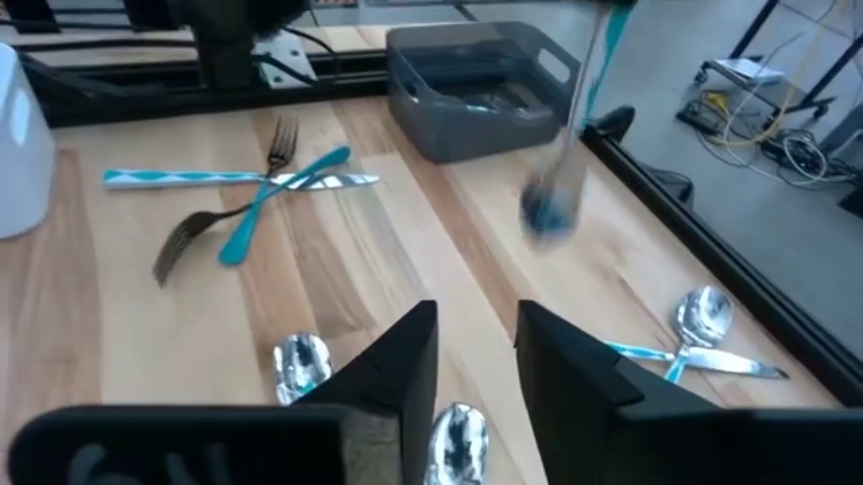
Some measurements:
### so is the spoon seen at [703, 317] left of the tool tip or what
No.

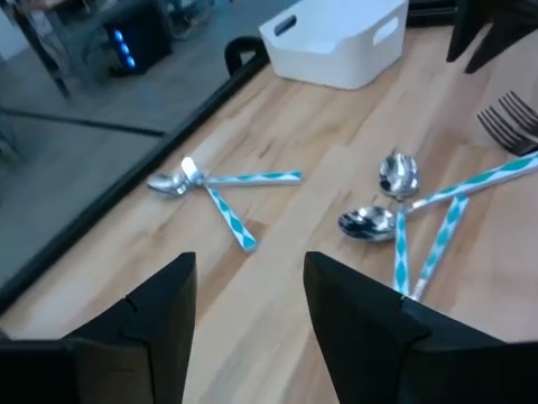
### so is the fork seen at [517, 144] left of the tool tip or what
No.

